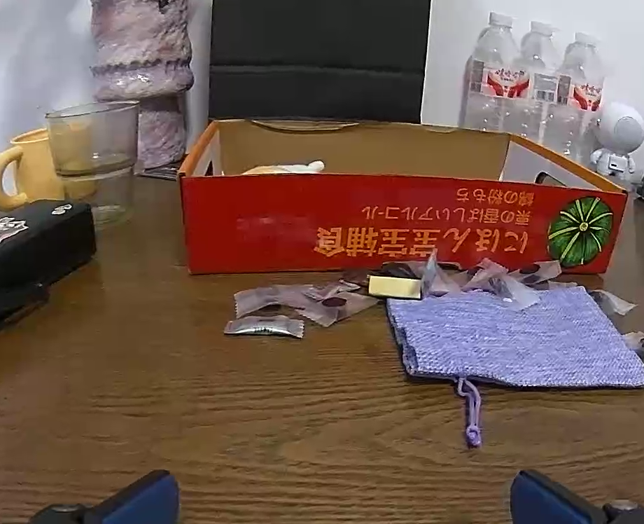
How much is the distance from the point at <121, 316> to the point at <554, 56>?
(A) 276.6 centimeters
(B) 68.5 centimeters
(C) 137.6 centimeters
B
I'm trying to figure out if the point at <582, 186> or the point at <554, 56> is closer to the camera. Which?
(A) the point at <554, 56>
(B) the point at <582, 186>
B
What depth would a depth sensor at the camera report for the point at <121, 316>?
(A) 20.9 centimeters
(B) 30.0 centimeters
B
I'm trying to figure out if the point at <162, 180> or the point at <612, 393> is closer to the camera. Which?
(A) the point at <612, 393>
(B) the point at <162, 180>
A
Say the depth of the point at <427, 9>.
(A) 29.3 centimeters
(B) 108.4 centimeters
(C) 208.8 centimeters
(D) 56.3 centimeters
D
